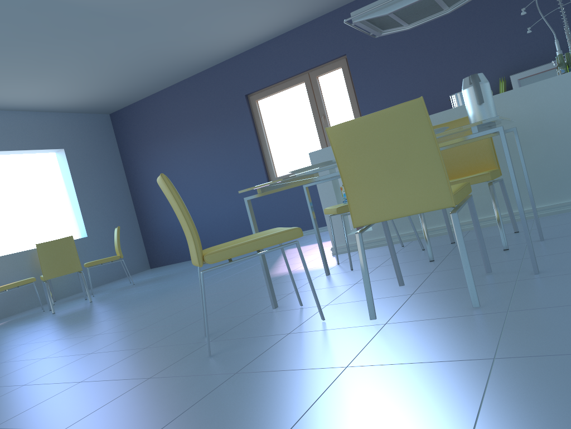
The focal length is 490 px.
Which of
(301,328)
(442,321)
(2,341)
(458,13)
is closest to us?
(442,321)

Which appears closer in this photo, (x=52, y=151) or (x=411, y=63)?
(x=411, y=63)

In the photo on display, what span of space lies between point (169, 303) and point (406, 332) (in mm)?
2298

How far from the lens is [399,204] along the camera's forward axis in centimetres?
168

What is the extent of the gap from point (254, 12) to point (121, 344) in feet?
12.9

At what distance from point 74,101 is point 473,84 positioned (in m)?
5.91

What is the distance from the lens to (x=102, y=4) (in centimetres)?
420

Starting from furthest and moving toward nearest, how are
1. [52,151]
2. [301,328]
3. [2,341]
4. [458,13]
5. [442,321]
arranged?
1. [52,151]
2. [458,13]
3. [2,341]
4. [301,328]
5. [442,321]

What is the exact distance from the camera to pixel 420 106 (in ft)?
5.17

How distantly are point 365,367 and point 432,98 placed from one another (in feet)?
15.0

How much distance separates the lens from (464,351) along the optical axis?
1.26 m

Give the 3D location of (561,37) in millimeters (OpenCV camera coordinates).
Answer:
(2635, -1688, 4716)

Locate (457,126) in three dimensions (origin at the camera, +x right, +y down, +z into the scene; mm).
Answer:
(971, -496, 2791)

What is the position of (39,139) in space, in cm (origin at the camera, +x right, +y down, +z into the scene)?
(-328, -100, 661)

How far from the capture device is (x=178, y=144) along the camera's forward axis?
715cm

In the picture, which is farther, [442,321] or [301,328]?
[301,328]

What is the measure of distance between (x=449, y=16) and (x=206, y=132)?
3.42m

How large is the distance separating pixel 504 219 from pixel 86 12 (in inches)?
148

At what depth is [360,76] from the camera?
5.71 metres

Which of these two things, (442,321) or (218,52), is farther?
(218,52)

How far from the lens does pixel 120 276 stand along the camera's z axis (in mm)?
7269

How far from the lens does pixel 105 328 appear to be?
3.12 metres

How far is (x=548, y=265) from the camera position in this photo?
1.89 meters
